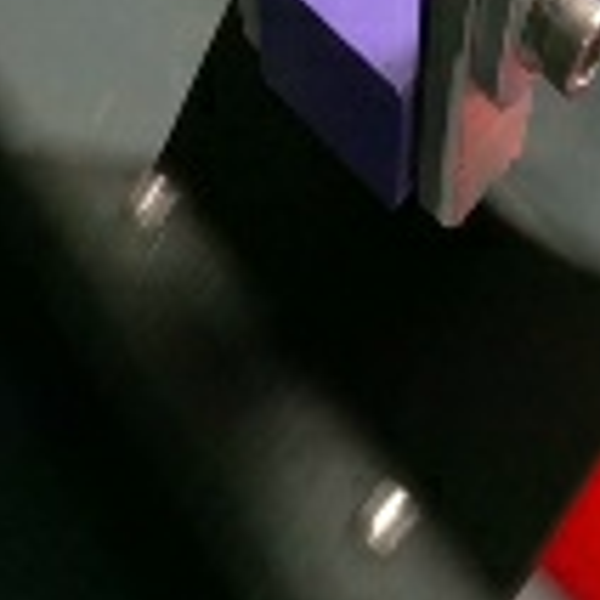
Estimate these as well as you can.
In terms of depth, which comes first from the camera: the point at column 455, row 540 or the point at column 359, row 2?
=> The point at column 359, row 2.
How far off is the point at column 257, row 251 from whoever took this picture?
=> Roughly 8.4 inches.
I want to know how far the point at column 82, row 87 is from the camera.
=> Roughly 10.0 inches.
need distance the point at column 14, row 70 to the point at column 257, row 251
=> Roughly 3.1 inches.
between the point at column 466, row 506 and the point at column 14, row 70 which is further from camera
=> The point at column 14, row 70.
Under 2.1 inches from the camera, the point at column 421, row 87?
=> No.
